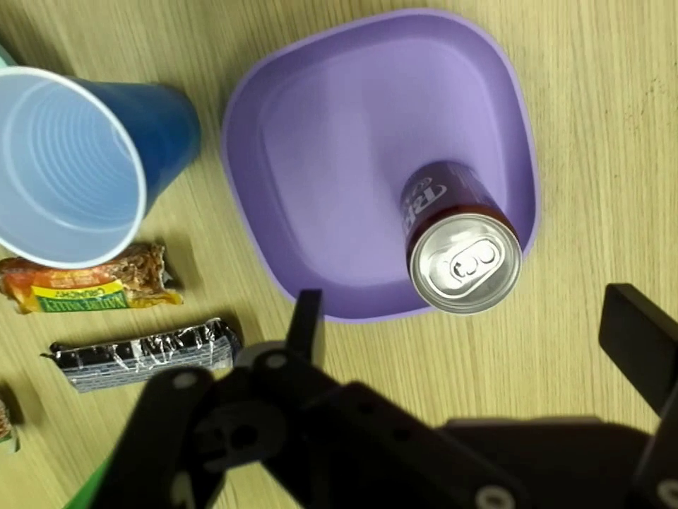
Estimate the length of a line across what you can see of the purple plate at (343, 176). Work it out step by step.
True size ≈ 18.5 cm
Edges: (243, 218), (527, 117)
Size in the image = √((527 - 243)² + (218 - 117)²) = 301 px
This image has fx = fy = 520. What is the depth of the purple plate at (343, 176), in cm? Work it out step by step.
Depth = focal length × true size / size in the image = 520 × 18.5 / 301 = 32.0 cm
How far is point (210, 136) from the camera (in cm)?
34.1
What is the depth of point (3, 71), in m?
0.22
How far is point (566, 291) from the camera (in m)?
0.37
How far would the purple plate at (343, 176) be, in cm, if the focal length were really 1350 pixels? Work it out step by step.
Depth = focal length × true size / size in the image = 1350 × 18.5 / 301 = 83.0 cm
